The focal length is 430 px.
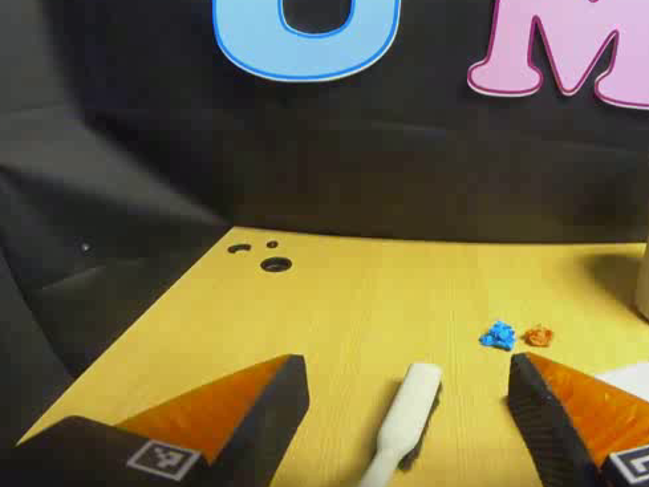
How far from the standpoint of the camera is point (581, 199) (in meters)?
0.639

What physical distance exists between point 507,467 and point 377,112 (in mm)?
564

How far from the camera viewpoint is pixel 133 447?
92mm

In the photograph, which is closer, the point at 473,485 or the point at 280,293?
the point at 473,485

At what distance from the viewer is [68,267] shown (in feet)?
2.264

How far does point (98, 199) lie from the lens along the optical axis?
2.354ft

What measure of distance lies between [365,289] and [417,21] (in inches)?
17.92

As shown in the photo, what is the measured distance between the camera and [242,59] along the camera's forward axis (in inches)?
23.51

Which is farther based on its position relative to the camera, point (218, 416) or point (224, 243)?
point (224, 243)

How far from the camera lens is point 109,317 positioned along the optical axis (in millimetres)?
613

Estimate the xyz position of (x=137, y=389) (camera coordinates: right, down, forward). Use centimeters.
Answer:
(-21.5, 19.3, 42.5)

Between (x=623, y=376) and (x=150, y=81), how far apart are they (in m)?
0.847

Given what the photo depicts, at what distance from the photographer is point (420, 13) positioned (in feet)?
1.691

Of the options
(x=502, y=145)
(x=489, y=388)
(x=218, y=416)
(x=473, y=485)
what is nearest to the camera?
(x=218, y=416)

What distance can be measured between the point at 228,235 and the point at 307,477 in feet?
1.807

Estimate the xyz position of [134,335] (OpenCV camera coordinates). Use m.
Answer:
(-0.252, 0.145, 0.513)

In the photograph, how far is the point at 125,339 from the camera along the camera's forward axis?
19.80 inches

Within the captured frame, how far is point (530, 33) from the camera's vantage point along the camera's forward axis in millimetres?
495

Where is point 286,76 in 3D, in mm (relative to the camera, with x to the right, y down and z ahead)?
(-67, -285, 601)

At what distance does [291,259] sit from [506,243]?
385 mm

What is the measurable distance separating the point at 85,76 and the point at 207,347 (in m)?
0.585

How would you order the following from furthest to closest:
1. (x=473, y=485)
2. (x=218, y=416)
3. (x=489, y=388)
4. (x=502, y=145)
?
(x=502, y=145)
(x=489, y=388)
(x=473, y=485)
(x=218, y=416)

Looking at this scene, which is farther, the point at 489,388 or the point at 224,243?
the point at 224,243
